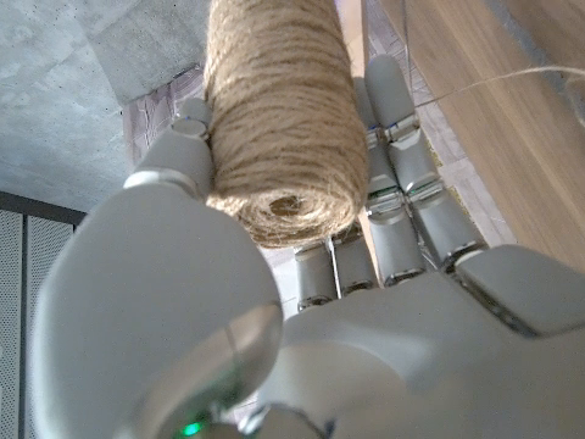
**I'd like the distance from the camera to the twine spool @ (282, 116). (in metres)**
From the lens, the twine spool @ (282, 116) is about 0.088m away.

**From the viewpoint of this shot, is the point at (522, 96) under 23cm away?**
No.

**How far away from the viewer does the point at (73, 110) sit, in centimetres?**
From the lens, the point at (73, 110) is about 96.5cm away.

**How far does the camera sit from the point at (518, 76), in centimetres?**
Seen from the camera, the point at (518, 76) lies at a depth of 32.6cm.

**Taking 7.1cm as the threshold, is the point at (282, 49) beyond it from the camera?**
Yes.

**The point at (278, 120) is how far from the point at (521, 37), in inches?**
A string stretched from the point at (521, 37) to the point at (278, 120) would measure 14.7in.

